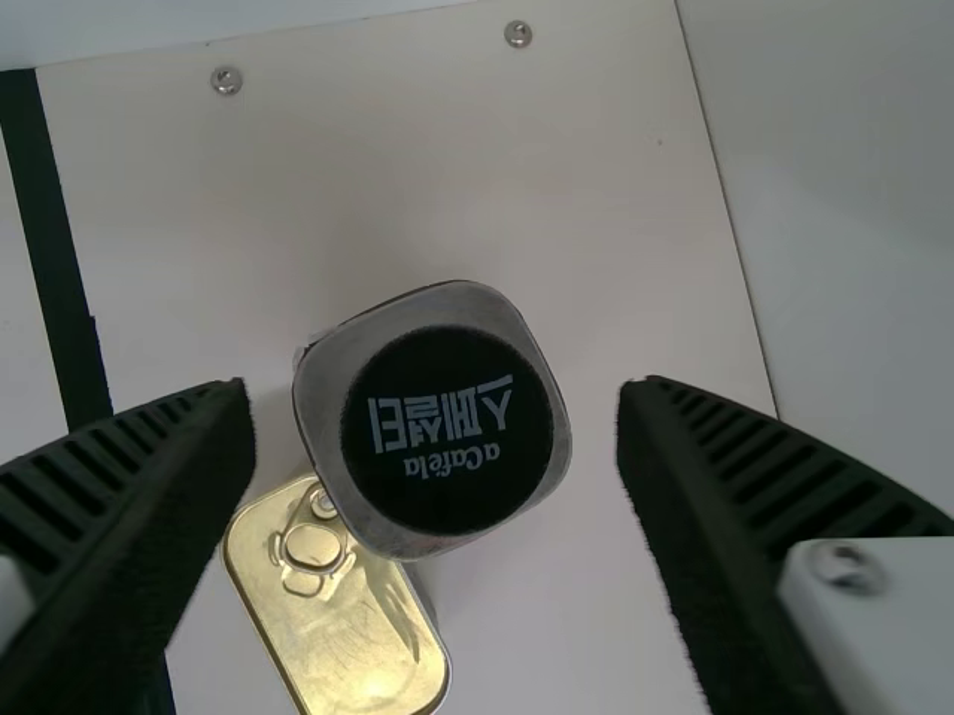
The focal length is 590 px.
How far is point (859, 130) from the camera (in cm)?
21.3
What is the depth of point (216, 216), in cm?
26.3
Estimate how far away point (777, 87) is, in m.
0.247
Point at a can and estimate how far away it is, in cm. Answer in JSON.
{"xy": [343, 621], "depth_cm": 21.4}
